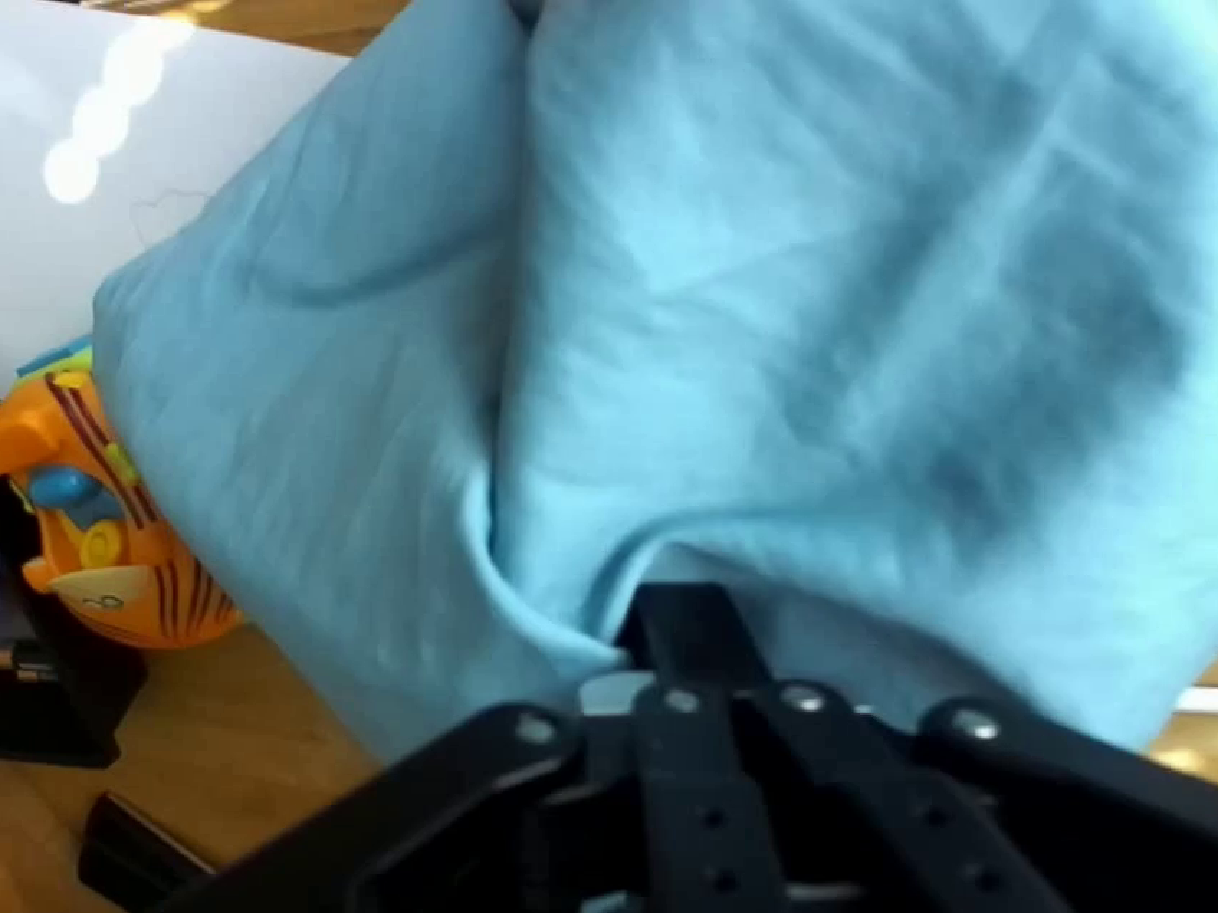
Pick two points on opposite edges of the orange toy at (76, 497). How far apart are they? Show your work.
Physical span ≈ 10.9 cm
Opposite edges: (12, 386), (163, 649)
Apparent span = √((163 - 12)² + (649 - 386)²) = 303 px
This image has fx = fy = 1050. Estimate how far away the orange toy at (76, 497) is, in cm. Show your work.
Depth = focal length × physical span / apparent span = 1050 × 10.9 / 303 = 37.8 cm
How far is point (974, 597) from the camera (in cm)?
14.0
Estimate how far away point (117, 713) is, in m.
0.473
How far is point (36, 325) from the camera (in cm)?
40.3
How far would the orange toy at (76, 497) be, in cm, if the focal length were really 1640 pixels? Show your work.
Depth = focal length × physical span / apparent span = 1640 × 10.9 / 303 = 59.0 cm
